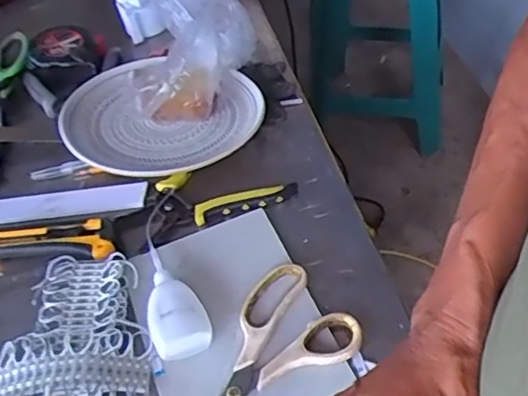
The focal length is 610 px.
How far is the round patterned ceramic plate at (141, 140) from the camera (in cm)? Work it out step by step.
Endpoints: (57, 117), (264, 116)
Actual span ≈ 22.5 cm
Span in the image = √((264 - 57)² + (117 - 116)²) = 207 px
Depth = focal length × actual span / span in the image = 610 × 22.5 / 207 = 66.3 cm
